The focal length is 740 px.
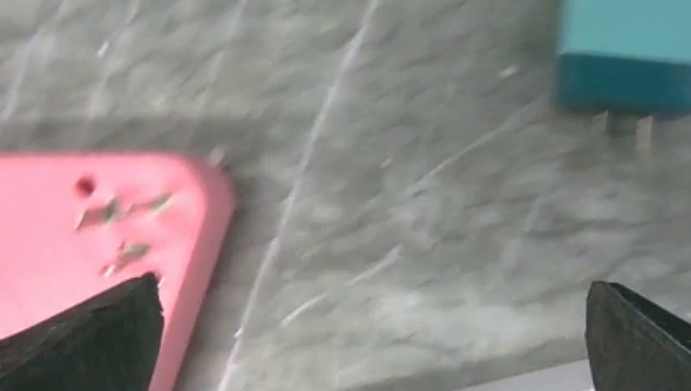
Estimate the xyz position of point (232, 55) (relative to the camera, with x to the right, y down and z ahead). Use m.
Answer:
(-0.037, -0.046, 0.247)

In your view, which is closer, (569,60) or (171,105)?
(569,60)

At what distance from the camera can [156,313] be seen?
0.156 meters

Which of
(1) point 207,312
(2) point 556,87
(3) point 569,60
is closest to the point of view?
(3) point 569,60

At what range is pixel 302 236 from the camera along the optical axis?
244 millimetres

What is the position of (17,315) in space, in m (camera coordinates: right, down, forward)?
(-0.097, 0.036, 0.225)

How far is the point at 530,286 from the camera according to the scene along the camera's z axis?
231 mm

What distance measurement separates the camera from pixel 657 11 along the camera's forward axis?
198 mm

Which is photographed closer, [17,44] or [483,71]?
[483,71]

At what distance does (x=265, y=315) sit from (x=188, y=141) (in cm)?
6.3

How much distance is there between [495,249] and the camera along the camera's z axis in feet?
0.764

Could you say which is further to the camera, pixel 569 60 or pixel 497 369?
pixel 497 369

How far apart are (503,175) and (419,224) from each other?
0.103 ft

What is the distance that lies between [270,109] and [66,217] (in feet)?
0.232

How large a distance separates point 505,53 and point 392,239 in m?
0.070

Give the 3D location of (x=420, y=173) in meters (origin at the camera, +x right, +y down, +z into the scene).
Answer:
(0.025, -0.007, 0.237)

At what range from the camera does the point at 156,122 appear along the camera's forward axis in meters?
0.252

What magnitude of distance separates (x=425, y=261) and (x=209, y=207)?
7.0 centimetres

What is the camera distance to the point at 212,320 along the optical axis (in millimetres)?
249

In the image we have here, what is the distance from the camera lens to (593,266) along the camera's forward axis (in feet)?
0.747

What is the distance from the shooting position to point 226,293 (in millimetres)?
248

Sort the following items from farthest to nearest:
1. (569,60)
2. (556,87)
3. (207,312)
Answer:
1. (207,312)
2. (556,87)
3. (569,60)
